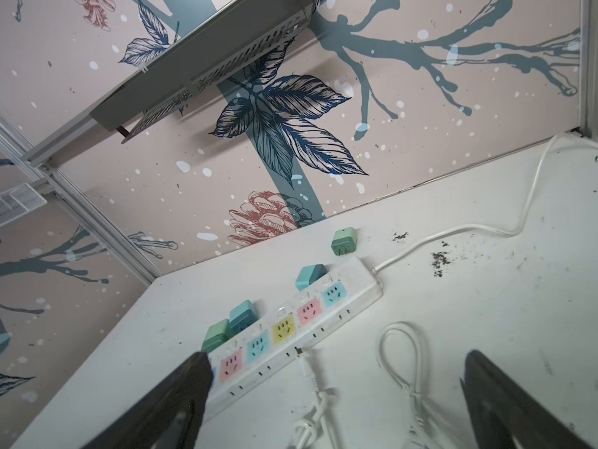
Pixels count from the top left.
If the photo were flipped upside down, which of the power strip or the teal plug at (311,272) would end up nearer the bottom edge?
The teal plug
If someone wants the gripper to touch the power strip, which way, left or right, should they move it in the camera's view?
Left
